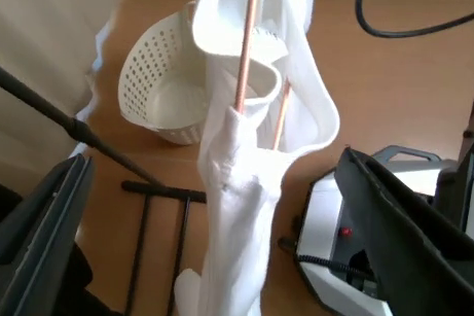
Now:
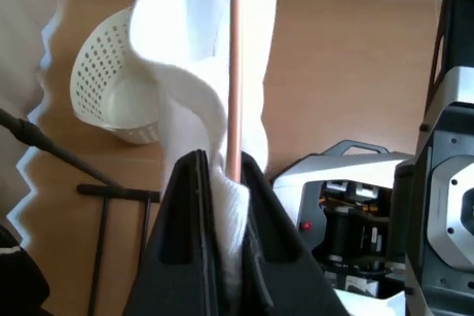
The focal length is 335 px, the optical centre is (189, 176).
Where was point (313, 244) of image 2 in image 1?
[353, 251]
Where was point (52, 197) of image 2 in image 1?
[98, 192]
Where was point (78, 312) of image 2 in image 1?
[118, 300]
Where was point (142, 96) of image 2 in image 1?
[185, 98]
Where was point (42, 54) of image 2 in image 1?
[94, 57]
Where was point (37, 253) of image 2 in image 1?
[84, 244]
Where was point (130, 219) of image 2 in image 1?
[169, 217]
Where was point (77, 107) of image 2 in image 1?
[124, 108]
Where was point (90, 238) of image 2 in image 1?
[132, 232]
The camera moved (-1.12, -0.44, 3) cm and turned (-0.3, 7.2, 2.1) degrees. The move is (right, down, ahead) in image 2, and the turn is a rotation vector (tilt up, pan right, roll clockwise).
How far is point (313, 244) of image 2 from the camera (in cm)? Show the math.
Same point in image 1: (353, 251)
Lens distortion: small
Without the rotation = (353, 251) rotated by (0.3, -7.2, -2.1) degrees = (306, 240)
Shift in x = 306 - 313 = -7 px, too small to triangulate
Estimated depth ≈ 103.6 cm
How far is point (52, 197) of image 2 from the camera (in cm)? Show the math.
Same point in image 1: (98, 192)
Lens distortion: small
Without the rotation = (98, 192) rotated by (0.3, -7.2, -2.1) degrees = (52, 195)
Shift in y = 195 - 197 = -2 px, too small to triangulate
Estimated depth ≈ 130.5 cm
